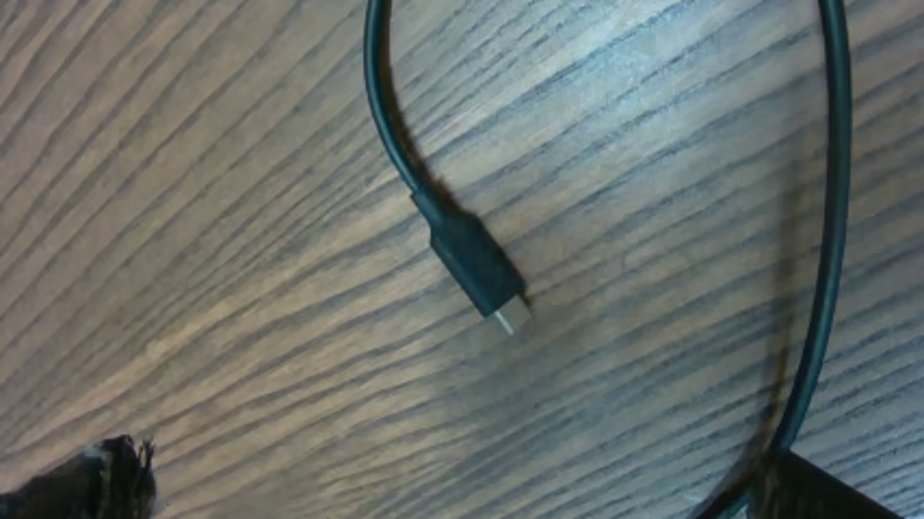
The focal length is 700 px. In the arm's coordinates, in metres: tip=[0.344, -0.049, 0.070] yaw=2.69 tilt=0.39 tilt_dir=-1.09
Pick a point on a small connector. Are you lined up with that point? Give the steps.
Small connector: at (472, 256)
Spot straight below the gripper: (566, 307)
Error right in the image ≈ -0.023 m
Error up in the image ≈ 0.011 m
Image right, in the arm's axes = (cos(yaw), sin(yaw)) = (cos(2.69), sin(2.69)) = (-0.900, 0.436)
Image up, in the arm's axes = (-sin(yaw), cos(yaw)) = (-0.436, -0.900)
Move = error right × image right + error up × image up = -0.023 × (-0.900, 0.436) + 0.011 × (-0.436, -0.900) = (0.016, -0.020) m
Target = tip + move = (0.344, -0.049) + (0.016, -0.020) = (0.360, -0.069) m
Length of the move = √(0.016² + (-0.020)²) = 0.026 m
Lined up (within 0.02 m)? 0.026 ≥ 0.02, so no
